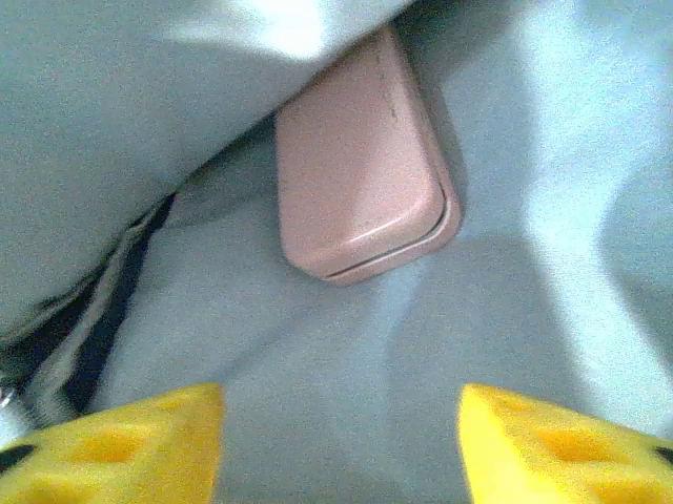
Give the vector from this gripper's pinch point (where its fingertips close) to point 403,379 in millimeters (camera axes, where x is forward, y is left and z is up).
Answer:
(57, -23, -13)

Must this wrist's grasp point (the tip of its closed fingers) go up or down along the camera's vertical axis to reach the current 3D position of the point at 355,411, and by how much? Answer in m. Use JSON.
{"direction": "down", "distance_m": 0.025}

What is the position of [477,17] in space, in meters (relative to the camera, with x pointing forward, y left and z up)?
(0.184, -0.062, 0.105)

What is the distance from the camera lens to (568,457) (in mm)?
72

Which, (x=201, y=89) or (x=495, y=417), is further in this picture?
(x=201, y=89)

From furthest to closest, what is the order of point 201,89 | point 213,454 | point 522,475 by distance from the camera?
1. point 201,89
2. point 213,454
3. point 522,475

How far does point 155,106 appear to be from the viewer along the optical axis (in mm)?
154

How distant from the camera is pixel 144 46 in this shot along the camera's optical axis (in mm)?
129

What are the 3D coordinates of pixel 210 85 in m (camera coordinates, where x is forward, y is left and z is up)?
(0.157, 0.050, 0.063)

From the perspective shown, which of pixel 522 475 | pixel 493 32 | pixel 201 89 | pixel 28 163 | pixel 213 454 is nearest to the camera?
pixel 522 475

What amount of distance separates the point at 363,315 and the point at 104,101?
0.123 m

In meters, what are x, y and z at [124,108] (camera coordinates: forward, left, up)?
(0.147, 0.078, 0.050)

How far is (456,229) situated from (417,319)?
0.126 ft

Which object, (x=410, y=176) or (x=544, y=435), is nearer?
(x=544, y=435)

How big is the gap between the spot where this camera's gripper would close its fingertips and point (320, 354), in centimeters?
7.3

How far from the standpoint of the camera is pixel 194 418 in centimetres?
7.7

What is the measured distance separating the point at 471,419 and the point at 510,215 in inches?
3.63

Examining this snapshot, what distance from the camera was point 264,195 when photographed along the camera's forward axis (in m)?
0.215

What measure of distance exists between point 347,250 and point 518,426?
3.71 inches

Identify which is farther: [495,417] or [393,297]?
[393,297]

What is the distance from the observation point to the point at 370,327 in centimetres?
16.6

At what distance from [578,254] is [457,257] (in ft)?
0.138

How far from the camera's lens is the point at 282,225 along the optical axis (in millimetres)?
174

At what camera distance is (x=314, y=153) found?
7.10 inches

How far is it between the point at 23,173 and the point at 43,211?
1.7 centimetres

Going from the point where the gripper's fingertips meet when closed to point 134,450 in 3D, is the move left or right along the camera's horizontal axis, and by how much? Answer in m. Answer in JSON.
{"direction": "left", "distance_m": 0.036}

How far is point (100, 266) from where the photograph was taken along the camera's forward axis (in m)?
0.181
